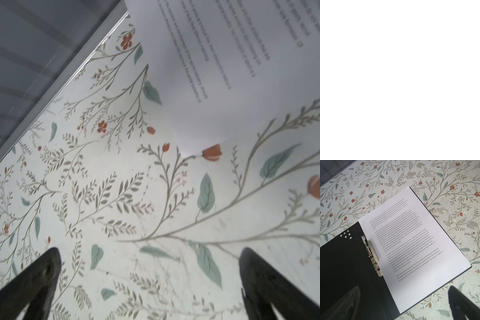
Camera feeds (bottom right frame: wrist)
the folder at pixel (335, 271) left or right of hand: left
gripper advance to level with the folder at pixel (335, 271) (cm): 16
